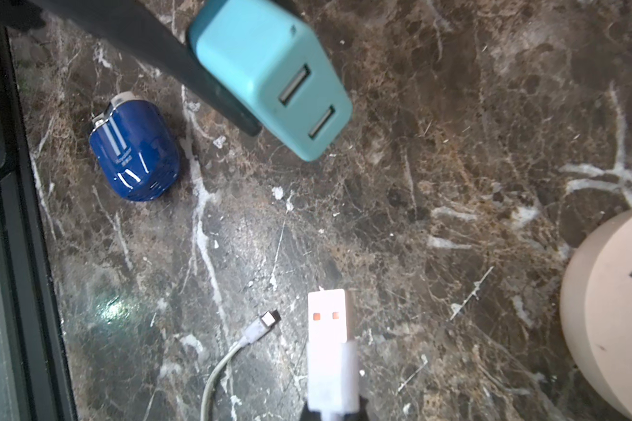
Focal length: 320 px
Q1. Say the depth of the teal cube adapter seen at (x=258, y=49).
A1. Approximately 8.6 cm.

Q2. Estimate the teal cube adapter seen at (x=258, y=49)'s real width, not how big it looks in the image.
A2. Approximately 2.6 cm.

